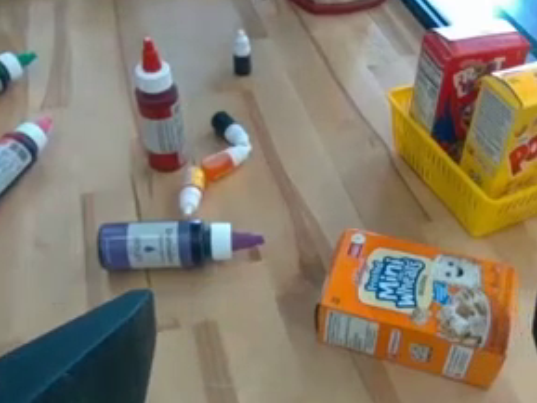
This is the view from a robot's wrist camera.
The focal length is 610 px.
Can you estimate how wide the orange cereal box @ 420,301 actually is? approx. 81 millimetres
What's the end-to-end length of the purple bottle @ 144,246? approx. 118 millimetres
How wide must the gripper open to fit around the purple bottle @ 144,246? approx. 32 millimetres
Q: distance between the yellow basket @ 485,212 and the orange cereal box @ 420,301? approx. 110 millimetres
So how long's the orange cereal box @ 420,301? approx. 119 millimetres
